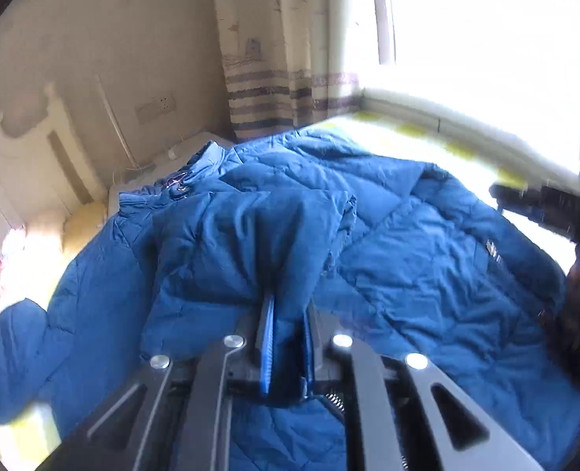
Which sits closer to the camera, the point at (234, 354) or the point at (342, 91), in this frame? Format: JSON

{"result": "point at (234, 354)"}

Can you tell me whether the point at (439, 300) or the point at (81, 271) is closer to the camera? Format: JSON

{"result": "point at (439, 300)"}

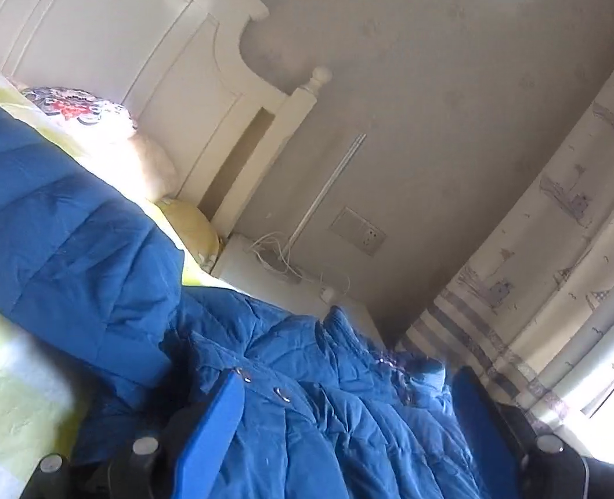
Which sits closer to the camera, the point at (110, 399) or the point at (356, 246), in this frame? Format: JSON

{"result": "point at (110, 399)"}

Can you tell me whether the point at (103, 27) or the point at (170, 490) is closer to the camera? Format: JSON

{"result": "point at (170, 490)"}

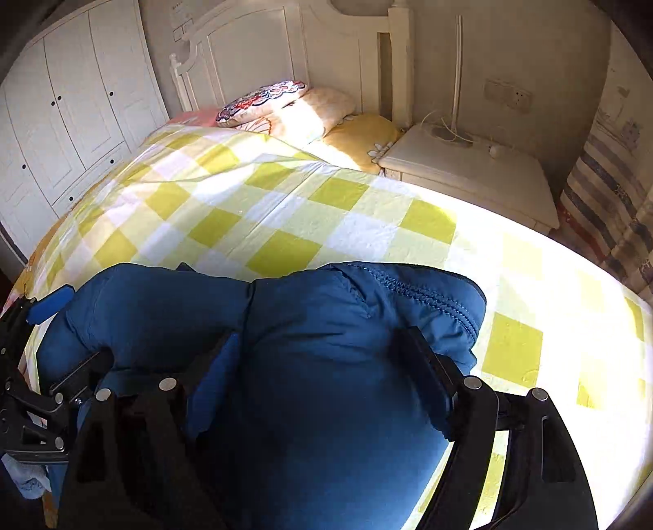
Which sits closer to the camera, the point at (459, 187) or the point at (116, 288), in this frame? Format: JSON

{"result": "point at (116, 288)"}

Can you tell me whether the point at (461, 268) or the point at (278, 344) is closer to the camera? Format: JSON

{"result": "point at (278, 344)"}

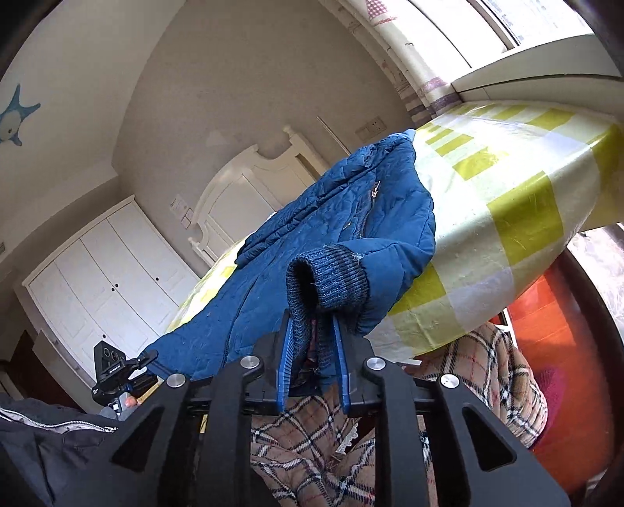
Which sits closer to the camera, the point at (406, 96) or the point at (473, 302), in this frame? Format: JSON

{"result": "point at (473, 302)"}

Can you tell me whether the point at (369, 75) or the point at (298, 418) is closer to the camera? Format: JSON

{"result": "point at (298, 418)"}

